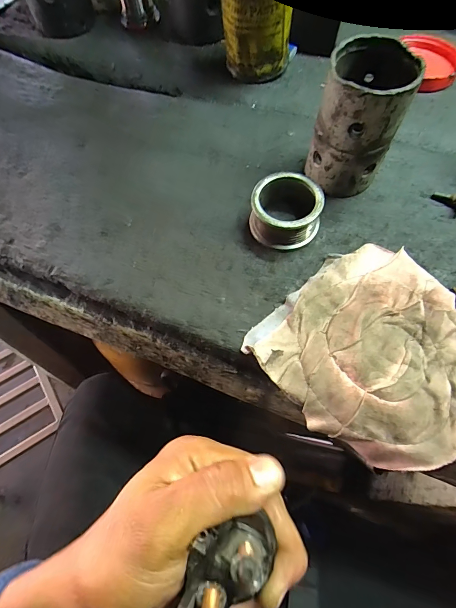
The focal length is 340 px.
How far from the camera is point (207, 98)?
413mm

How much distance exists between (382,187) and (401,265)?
9.3 centimetres

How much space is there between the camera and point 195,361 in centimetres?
30.2

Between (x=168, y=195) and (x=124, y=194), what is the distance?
0.045m

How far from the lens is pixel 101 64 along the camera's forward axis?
1.465ft

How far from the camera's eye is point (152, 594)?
15.2 centimetres

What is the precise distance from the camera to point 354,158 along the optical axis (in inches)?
11.38

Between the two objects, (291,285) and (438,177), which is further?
(438,177)

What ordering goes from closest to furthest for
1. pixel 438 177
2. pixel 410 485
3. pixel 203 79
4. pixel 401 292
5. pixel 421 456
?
pixel 421 456
pixel 401 292
pixel 438 177
pixel 203 79
pixel 410 485

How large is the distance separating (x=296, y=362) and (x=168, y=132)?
293mm

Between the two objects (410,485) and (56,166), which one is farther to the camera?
(410,485)

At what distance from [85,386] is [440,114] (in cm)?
60.2

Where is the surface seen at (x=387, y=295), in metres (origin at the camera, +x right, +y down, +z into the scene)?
(0.129, -0.007, 0.278)

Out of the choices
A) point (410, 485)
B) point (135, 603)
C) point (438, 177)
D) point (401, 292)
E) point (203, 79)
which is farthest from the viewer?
point (410, 485)

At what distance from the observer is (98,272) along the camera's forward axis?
303 mm

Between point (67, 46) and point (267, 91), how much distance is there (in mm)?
279

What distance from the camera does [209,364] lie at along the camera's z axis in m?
0.296

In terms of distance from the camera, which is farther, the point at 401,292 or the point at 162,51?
the point at 162,51

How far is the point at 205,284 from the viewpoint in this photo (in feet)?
0.975

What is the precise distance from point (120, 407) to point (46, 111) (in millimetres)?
429

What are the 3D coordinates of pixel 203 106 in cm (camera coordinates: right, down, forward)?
(-2.9, -23.2, 40.3)

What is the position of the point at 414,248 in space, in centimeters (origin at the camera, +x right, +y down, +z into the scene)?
(16.9, -5.0, 30.9)

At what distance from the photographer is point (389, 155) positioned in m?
0.357
